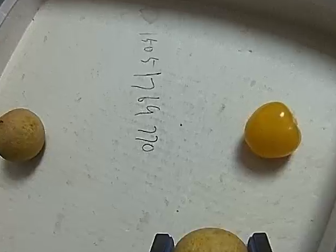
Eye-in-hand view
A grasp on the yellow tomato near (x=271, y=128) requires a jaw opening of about 2.2 centimeters.
